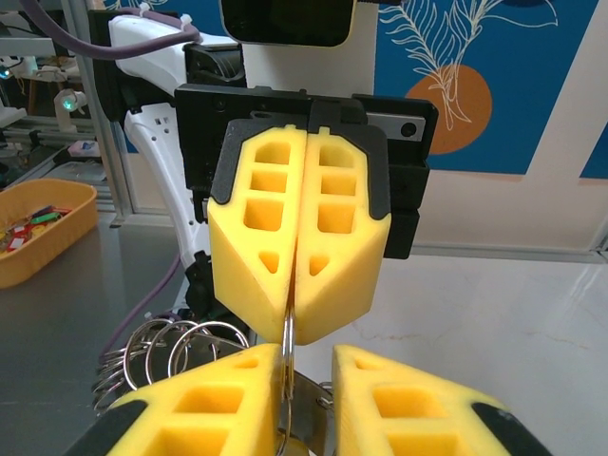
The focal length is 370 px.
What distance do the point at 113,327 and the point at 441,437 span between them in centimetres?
55.4

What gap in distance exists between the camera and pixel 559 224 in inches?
31.28

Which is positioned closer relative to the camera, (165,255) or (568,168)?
(165,255)

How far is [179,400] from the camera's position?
65 mm

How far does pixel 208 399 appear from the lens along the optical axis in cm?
7.2

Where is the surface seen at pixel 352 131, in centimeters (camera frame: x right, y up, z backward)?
(1.6, 3.1, -12.1)

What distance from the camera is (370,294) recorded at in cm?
10.6

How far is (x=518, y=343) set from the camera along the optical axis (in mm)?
540

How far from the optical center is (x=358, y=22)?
0.133m

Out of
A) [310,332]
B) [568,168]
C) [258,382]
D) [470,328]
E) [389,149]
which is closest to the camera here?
[258,382]

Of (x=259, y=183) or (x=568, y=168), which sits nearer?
(x=259, y=183)

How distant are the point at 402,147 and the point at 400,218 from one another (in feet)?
0.096

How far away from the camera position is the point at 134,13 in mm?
382

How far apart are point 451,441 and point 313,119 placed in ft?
0.323

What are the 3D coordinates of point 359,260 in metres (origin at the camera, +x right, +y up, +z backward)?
(0.014, -0.008, -0.093)

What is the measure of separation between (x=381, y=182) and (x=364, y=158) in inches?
0.43

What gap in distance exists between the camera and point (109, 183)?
719mm
